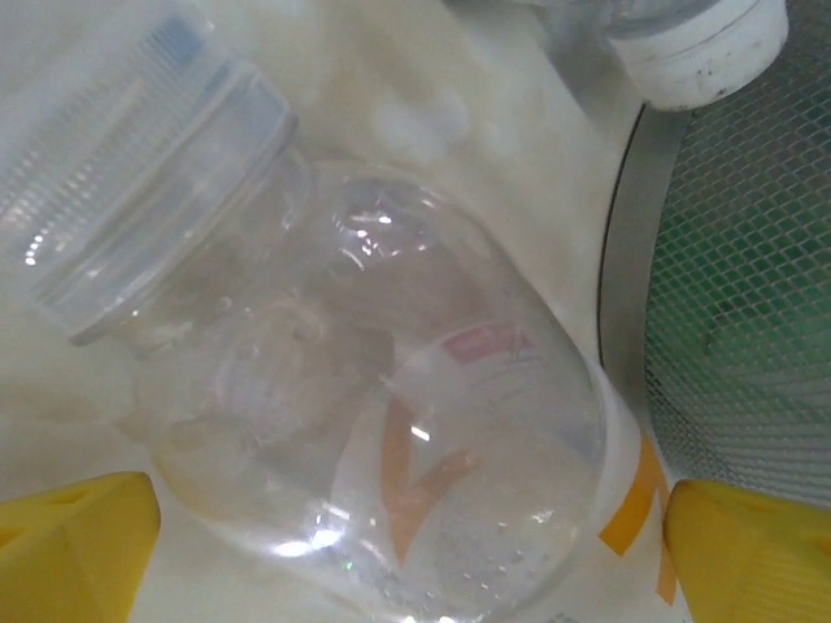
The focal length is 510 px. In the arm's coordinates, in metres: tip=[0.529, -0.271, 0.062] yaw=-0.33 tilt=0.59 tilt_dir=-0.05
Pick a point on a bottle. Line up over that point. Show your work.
Bottle: pixel (382, 421)
Spot straight below the gripper: (351, 442)
Offset right in the image ≈ 0.007 m
Offset up in the image ≈ 0.004 m
Image right, in the arm's axes = (cos(yaw), sin(yaw)) = (cos(-0.33), sin(-0.33)) = (0.946, -0.324)
Image up, in the arm's axes = (-sin(yaw), cos(yaw)) = (0.324, 0.946)
Move = offset right * image right + offset up * image up = 0.007 * (0.946, -0.324) + 0.004 * (0.324, 0.946) = (0.008, 0.002) m
Goal = tip + move = (0.529, -0.271) + (0.008, 0.002) = (0.537, -0.269) m
Length of the move = sqrt(0.008^2 + 0.002^2) = 0.008 m
Lined up before the move (within 0.02 m)? 0.008 < 0.02, so yes
